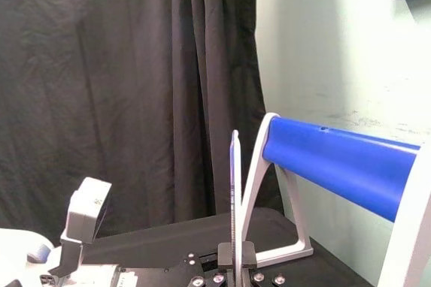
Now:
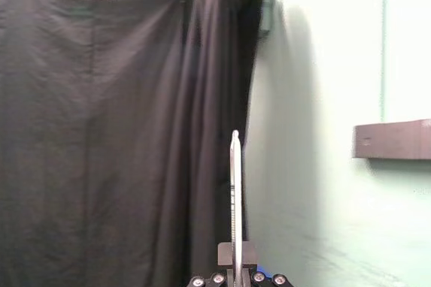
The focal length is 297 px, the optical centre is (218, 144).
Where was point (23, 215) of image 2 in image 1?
[35, 135]
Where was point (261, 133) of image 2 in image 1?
[272, 16]
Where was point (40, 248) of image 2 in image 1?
[59, 166]
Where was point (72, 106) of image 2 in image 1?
[56, 10]
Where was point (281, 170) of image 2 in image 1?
[299, 51]
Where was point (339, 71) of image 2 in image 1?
out of view
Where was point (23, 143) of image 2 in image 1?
[15, 60]
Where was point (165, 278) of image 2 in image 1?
[186, 176]
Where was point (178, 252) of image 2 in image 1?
[196, 150]
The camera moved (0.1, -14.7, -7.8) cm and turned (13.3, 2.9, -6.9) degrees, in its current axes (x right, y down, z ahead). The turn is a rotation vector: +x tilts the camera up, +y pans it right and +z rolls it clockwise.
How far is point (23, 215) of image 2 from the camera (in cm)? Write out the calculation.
Same point in image 1: (35, 135)
Lens distortion: small
Without the rotation = (35, 135) rotated by (-13.3, -2.9, 6.9) degrees = (10, 181)
Parallax in y = 181 - 215 = -34 px
Pixels from centre = 181 - 144 = 37 px
Depth = (focal length * move down - pixels from centre * move ahead) / parallax = (297 * (-14.7) - 37 * (-7.8)) / (-34) = (-4365.9 - (-288.6)) / (-34) = -4077.3 / (-34) = 119.9 cm
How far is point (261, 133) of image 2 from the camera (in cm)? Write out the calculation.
Same point in image 1: (272, 16)
Lens distortion: small
Without the rotation = (272, 16) rotated by (-13.3, -2.9, 6.9) degrees = (263, 98)
Parallax in y = 98 - 133 = -35 px
Pixels from centre = 98 - 144 = -46 px
Depth = (focal length * move down - pixels from centre * move ahead) / parallax = (297 * (-14.7) - (-46) * (-7.8)) / (-35) = (-4365.9 - 358.8) / (-35) = -4724.7 / (-35) = 135.0 cm
